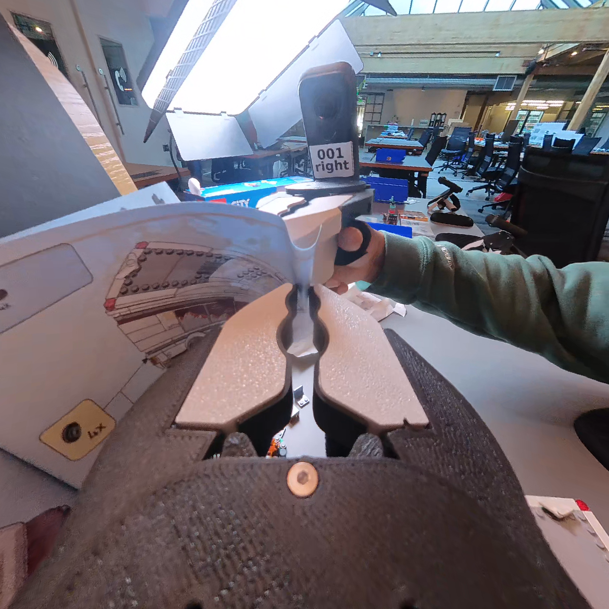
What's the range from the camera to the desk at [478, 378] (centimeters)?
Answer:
40.8 centimeters
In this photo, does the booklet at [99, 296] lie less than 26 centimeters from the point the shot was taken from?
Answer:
yep
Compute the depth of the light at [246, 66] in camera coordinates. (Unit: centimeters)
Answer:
38.9 centimeters
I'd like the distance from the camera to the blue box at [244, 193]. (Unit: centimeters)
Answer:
44.9 centimeters
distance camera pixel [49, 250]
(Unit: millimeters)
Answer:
92 millimeters
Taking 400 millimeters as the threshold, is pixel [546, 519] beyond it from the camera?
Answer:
nope
